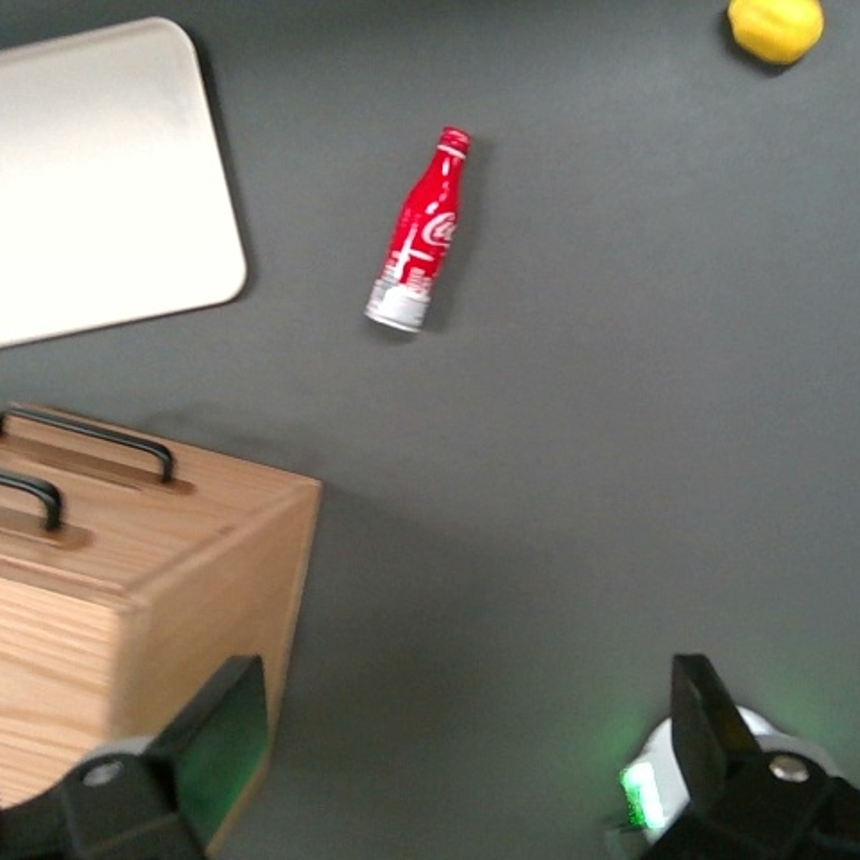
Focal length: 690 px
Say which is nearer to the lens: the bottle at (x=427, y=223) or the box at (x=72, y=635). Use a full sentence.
Checking the bottle at (x=427, y=223) against the box at (x=72, y=635), the one with less depth is the box.
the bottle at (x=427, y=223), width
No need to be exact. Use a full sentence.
A grasp on the bottle at (x=427, y=223) requires a jaw opening of about 5 centimetres.
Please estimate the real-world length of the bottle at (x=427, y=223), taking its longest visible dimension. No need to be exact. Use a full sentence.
Tip to tip, the bottle at (x=427, y=223) measures about 19 centimetres.
